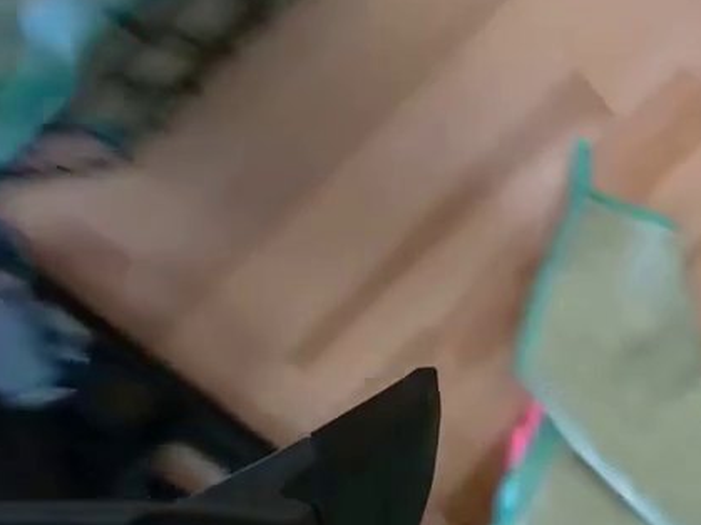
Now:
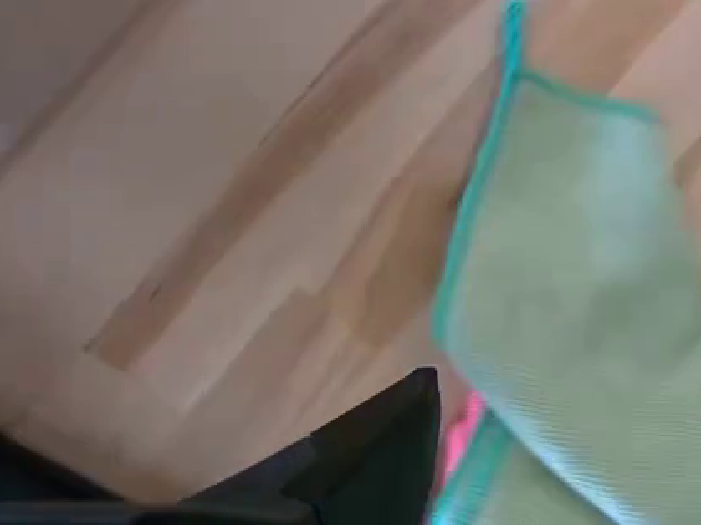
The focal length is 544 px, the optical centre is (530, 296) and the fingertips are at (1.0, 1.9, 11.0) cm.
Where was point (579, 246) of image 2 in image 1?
[617, 310]
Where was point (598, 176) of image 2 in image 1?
[632, 262]
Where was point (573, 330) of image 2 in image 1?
[608, 365]
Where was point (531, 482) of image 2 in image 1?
[571, 470]
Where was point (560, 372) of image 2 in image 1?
[597, 395]
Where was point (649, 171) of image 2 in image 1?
[668, 261]
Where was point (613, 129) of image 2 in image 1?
[644, 230]
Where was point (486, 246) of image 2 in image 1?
[554, 303]
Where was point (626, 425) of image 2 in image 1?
[642, 436]
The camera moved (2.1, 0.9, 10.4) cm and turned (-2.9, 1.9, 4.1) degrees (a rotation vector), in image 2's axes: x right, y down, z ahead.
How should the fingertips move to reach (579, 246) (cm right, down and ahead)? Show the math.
Same point in image 1: (617, 310)
Lens distortion: small
Without the rotation = (617, 310) rotated by (2.9, -1.9, -4.1) degrees = (598, 277)
Parallax in y = 277 - 246 = 31 px
Pixels from centre = 277 - 296 = -19 px
Depth = (focal length · move down - pixels from centre · move ahead) / parallax = (544 · 0.9 - (-19) · 10.4) / 31 = (489.6 - (-197.6)) / 31 = 687.2 / 31 = 22.2 cm
Right of the camera = (x - centre x) · depth / focal length = (579 - 530) · 22.2 / 544 = 2.0 cm
Down from the camera = (y - centre y) · depth / focal length = (246 - 296) · 22.2 / 544 = -2.0 cm
Offset = (right, down, depth) - fingertips = (2.0, -2.0, 22.2) - (1.0, 1.9, 11.0) = (1.0, -3.9, 11.2) cm
Is that point where the fingertips would close? no
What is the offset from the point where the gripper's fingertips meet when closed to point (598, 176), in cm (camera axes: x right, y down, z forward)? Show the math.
Same point in image 1: (632, 262)
Lens distortion: small
Without the rotation = (632, 262) rotated by (2.9, -1.9, -4.1) degrees = (610, 228)
Parallax in y = 228 - 176 = 52 px
Pixels from centre = 228 - 296 = -68 px
Depth = (focal length · move down - pixels from centre · move ahead) / parallax = (544 · 0.9 - (-68) · 10.4) / 52 = (489.6 - (-707.2)) / 52 = 1196.8 / 52 = 23.0 cm
Right of the camera = (x - centre x) · depth / focal length = (598 - 530) · 23.0 / 544 = 2.9 cm
Down from the camera = (y - centre y) · depth / focal length = (176 - 296) · 23.0 / 544 = -5.1 cm
Offset = (right, down, depth) - fingertips = (2.9, -5.1, 23.0) - (1.0, 1.9, 11.0) = (1.9, -7.0, 12.0) cm
Is that point where the fingertips would close? no
